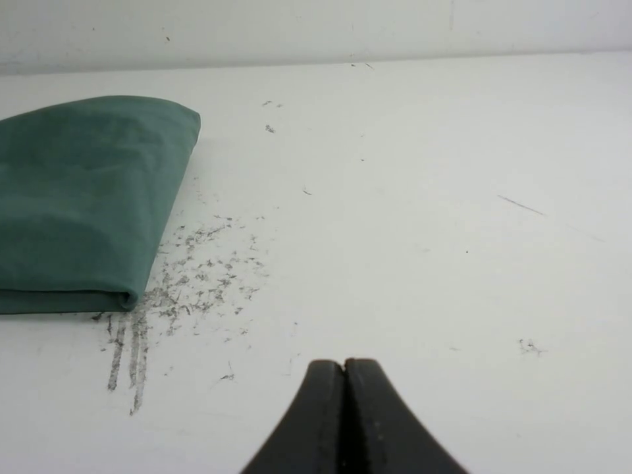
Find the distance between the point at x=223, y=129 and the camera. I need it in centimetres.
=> It's roughly 59.0 cm from the lens.
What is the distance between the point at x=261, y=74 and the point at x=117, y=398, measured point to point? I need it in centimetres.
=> Approximately 49.4 cm.
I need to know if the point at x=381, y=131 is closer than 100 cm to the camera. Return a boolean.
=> True
